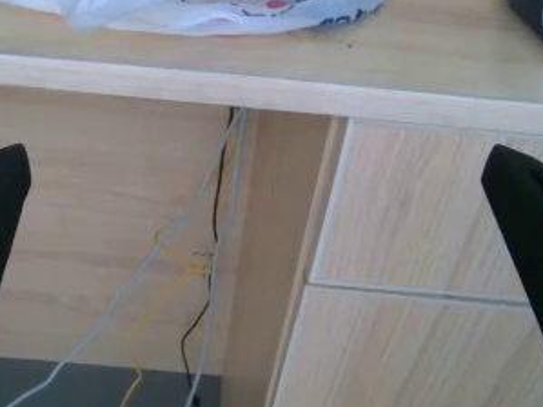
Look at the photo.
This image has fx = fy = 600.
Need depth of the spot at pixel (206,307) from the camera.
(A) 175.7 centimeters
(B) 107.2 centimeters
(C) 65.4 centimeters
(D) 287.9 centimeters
(B) 107.2 centimeters
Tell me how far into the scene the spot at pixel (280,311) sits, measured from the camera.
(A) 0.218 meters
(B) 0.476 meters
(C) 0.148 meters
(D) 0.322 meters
(B) 0.476 meters
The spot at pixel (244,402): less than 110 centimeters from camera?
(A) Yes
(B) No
(A) Yes
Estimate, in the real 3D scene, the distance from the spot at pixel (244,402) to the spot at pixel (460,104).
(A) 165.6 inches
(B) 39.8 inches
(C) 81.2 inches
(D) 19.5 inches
(D) 19.5 inches
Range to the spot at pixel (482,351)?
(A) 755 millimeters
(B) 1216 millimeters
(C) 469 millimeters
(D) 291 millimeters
(C) 469 millimeters
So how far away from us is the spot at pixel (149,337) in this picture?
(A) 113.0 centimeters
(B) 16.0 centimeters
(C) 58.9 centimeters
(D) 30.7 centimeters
(A) 113.0 centimeters
